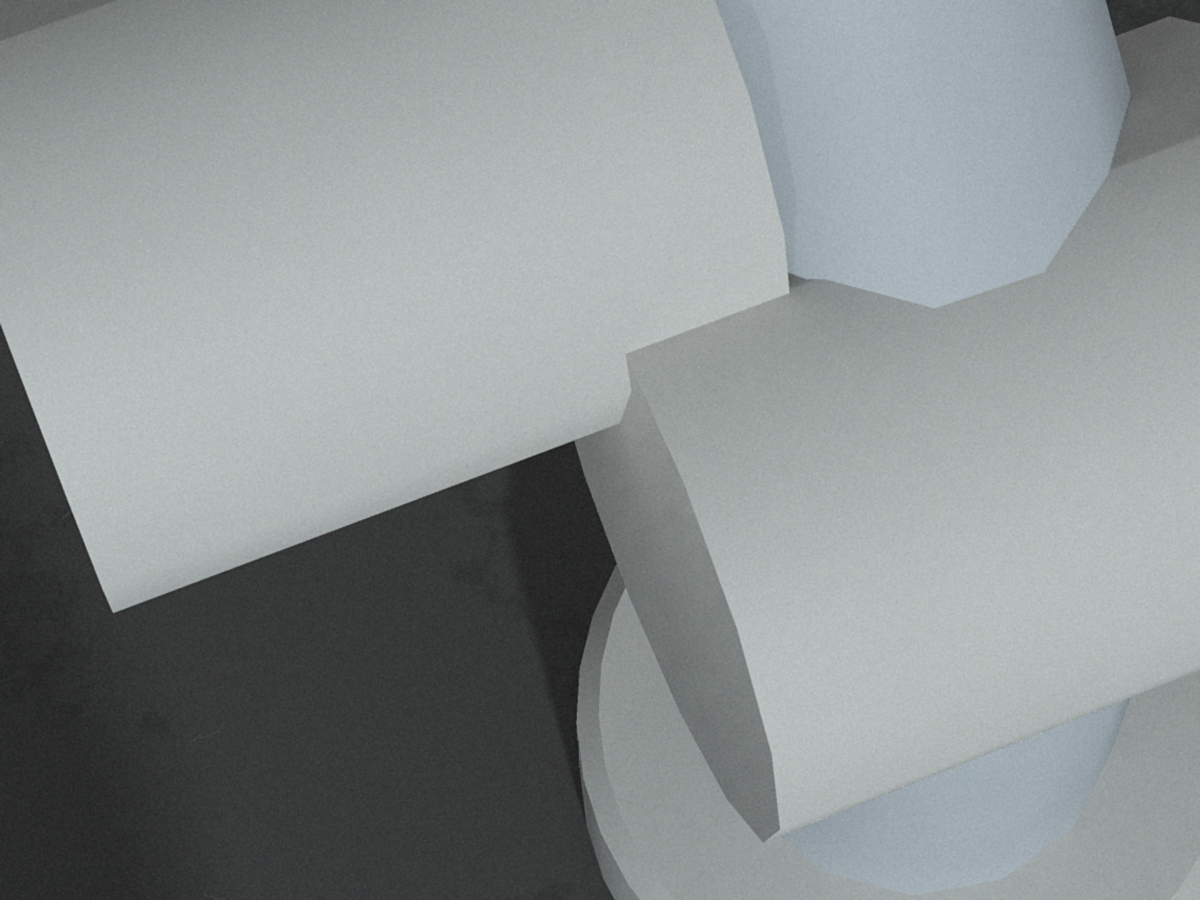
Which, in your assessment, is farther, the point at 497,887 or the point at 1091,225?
the point at 497,887

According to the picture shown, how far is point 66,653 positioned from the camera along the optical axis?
2.142ft

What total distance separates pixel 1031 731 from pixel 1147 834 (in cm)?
12.0

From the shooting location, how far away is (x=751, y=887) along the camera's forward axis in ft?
1.952

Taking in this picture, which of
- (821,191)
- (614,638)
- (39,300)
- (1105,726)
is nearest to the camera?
(39,300)

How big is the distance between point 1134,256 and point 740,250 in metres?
0.055

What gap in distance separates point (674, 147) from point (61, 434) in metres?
0.086

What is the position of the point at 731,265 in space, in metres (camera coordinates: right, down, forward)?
(0.017, -0.024, 0.451)

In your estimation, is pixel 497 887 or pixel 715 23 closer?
pixel 715 23

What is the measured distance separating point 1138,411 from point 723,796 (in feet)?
0.544

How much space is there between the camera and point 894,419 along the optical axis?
1.487 feet

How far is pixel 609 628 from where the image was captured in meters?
0.615

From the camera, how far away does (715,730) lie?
50.2cm

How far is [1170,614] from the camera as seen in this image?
472 mm

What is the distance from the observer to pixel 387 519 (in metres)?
0.663

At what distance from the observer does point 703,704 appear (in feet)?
1.654

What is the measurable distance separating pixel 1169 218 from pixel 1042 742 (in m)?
0.101

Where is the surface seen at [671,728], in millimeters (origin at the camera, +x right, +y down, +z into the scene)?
(13, 49, 607)

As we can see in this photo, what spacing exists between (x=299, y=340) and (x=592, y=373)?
4.3cm

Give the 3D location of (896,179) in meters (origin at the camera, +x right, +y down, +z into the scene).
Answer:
(0.039, -0.036, 0.454)

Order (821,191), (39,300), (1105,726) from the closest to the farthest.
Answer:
(39,300) < (821,191) < (1105,726)

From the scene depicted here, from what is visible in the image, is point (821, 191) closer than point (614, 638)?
Yes

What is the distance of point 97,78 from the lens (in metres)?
0.433
